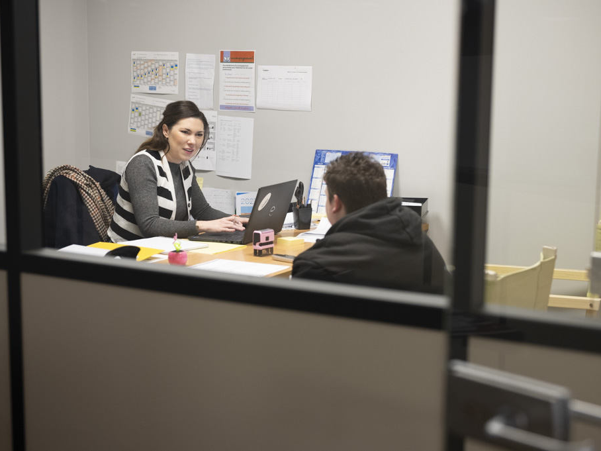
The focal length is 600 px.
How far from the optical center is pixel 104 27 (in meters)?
4.18

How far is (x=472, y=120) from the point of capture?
34.2 inches

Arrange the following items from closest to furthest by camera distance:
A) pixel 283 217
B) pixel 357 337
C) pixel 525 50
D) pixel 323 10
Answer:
1. pixel 525 50
2. pixel 357 337
3. pixel 283 217
4. pixel 323 10

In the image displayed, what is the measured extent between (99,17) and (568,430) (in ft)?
14.0

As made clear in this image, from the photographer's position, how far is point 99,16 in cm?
418

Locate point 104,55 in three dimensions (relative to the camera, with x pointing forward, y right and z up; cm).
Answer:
(421, -136, 118)

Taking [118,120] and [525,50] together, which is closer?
[525,50]

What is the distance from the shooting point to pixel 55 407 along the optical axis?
1.53 m

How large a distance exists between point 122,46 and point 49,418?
3.19 meters

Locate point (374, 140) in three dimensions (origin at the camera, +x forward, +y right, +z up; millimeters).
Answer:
(3585, 446, 507)

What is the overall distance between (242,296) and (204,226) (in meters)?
1.51

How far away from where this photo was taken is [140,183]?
2.71 m

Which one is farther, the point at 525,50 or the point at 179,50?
the point at 179,50

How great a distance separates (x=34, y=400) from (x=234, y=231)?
1.35 meters

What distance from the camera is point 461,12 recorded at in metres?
0.85

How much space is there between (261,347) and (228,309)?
0.36 feet

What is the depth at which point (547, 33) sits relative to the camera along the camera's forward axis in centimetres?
89

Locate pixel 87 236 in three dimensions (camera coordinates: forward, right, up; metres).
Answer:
(2.69, -0.95, -0.05)

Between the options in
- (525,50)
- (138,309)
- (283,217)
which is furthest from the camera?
(283,217)

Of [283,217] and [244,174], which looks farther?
[244,174]

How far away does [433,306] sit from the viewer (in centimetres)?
111

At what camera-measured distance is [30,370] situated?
5.08ft

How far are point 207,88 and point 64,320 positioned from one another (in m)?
2.75
